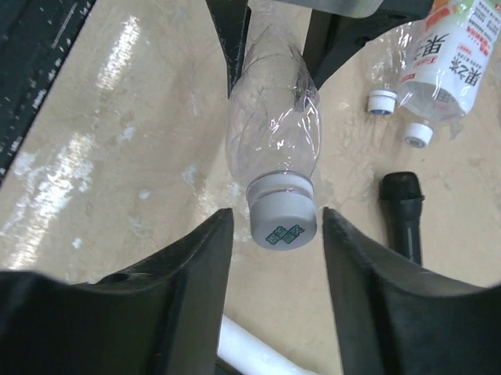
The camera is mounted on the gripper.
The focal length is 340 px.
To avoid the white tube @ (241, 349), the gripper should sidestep right.
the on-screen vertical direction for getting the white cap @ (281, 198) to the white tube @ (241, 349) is down
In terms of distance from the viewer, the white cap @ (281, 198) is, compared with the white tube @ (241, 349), closer.
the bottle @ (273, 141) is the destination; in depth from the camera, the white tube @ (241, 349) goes closer
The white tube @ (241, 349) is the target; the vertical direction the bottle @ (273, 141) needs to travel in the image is down.
